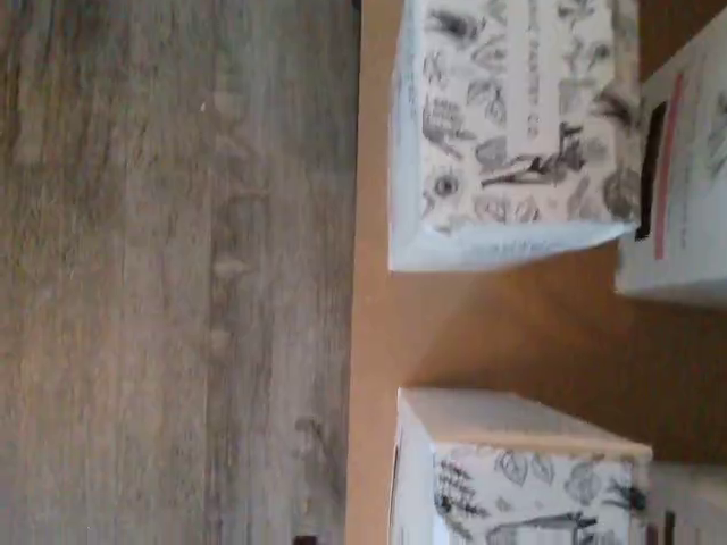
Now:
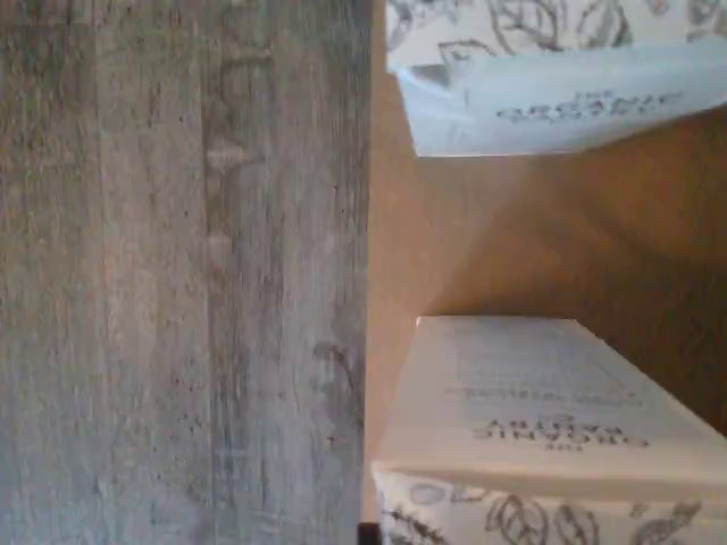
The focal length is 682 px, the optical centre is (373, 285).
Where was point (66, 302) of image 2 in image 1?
[84, 386]
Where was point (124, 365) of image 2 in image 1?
[131, 439]
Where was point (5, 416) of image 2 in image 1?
[19, 487]
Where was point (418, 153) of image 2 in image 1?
[390, 268]
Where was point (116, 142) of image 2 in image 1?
[139, 255]
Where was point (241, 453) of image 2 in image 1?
[230, 515]
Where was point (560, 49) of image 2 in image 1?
[507, 222]
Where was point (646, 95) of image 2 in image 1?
[549, 241]
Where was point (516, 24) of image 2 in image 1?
[485, 209]
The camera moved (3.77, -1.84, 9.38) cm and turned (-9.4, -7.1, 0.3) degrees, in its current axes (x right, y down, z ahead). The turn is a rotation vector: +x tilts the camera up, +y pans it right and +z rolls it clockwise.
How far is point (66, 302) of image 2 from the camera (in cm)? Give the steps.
Match in image 1: (84, 386)
Lens distortion: small
Corrected for the turn = (84, 386) rotated by (9.4, 7.1, -0.3) degrees = (182, 273)
Shift in x = 182 - 66 = 116 px
Pixels from centre = 182 - 373 = -191 px
Depth = (focal length × move right - pixels from centre × move ahead) / shift = (682 × 3.77 - (-191) × 9.38) / 116 = (2571.14 - (-1791.58)) / 116 = 4362.72 / 116 = 37.6 cm
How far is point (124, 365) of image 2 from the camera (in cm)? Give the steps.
Match in image 1: (131, 439)
Lens distortion: small
Corrected for the turn = (131, 439) rotated by (9.4, 7.1, -0.3) degrees = (227, 322)
Shift in x = 227 - 124 = 103 px
Pixels from centre = 227 - 373 = -146 px
Depth = (focal length × move right - pixels from centre × move ahead) / shift = (682 × 3.77 - (-146) × 9.38) / 103 = (2571.14 - (-1369.48)) / 103 = 3940.62 / 103 = 38.3 cm
